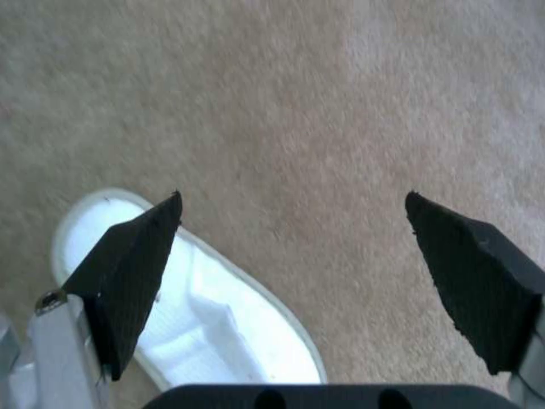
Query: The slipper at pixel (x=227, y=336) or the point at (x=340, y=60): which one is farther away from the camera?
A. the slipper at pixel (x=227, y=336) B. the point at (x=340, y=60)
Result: B. the point at (x=340, y=60)
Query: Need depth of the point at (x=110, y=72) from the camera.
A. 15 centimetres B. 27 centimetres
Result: B. 27 centimetres
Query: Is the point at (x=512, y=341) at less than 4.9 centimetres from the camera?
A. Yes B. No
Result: B. No
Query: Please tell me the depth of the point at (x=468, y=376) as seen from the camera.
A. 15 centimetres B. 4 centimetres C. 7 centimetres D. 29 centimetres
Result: D. 29 centimetres
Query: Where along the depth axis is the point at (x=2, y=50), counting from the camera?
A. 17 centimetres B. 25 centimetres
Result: B. 25 centimetres
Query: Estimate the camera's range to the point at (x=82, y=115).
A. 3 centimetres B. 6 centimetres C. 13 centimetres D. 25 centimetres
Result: D. 25 centimetres
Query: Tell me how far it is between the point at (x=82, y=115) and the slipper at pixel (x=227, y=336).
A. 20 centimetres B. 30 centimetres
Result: A. 20 centimetres
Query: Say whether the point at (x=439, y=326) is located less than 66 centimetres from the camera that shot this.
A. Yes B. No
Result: A. Yes
